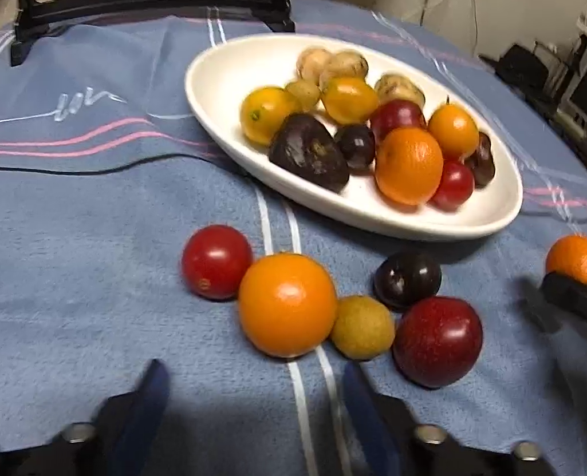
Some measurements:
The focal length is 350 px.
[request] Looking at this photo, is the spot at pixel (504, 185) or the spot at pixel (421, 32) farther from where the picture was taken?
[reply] The spot at pixel (421, 32)
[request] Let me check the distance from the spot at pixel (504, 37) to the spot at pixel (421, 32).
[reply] 38 inches
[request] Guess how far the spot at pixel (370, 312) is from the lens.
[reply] 5 inches
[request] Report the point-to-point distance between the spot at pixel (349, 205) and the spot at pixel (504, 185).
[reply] 6 inches
